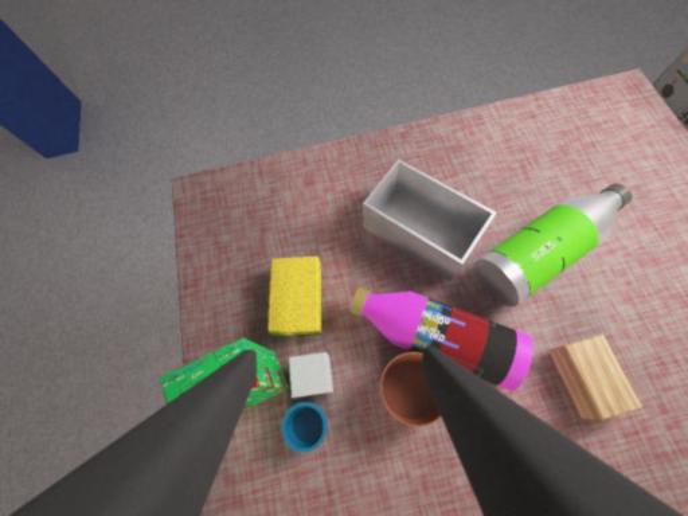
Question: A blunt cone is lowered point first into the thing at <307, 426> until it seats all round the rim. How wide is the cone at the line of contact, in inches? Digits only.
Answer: 1.5

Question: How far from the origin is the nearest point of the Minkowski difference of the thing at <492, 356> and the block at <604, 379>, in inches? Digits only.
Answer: 1.5

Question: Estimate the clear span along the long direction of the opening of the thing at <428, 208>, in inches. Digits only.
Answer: 4.9

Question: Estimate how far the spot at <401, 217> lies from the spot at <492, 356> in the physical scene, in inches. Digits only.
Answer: 8.1

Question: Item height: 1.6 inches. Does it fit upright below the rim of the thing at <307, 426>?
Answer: no

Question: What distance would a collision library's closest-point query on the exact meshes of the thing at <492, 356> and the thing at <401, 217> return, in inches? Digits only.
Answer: 1.6

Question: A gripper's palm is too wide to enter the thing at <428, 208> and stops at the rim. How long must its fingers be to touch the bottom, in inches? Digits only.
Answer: 2.3

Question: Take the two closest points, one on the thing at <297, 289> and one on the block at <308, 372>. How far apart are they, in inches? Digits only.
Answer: 1.0

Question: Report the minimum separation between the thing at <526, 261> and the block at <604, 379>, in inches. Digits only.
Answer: 2.3

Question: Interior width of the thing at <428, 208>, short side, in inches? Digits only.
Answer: 2.7

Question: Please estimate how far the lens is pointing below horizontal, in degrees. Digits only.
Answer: 68

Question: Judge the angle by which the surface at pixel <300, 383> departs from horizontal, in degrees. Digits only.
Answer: 0

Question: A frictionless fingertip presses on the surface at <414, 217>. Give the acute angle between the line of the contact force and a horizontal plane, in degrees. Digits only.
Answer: 90

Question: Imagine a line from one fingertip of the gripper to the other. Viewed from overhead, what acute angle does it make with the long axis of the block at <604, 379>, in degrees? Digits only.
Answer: 76

